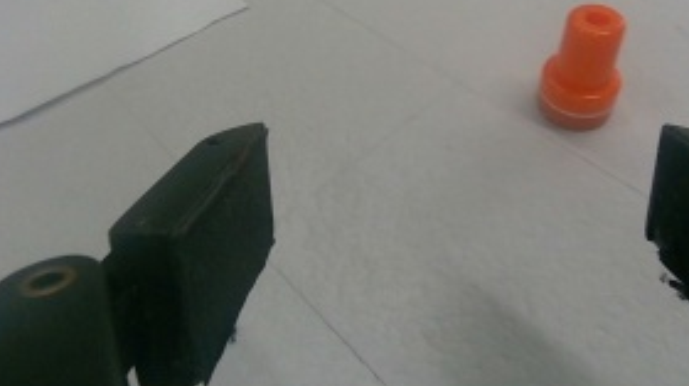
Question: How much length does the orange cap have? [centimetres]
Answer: about 4.1 cm

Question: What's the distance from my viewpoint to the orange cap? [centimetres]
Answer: about 17.3 cm

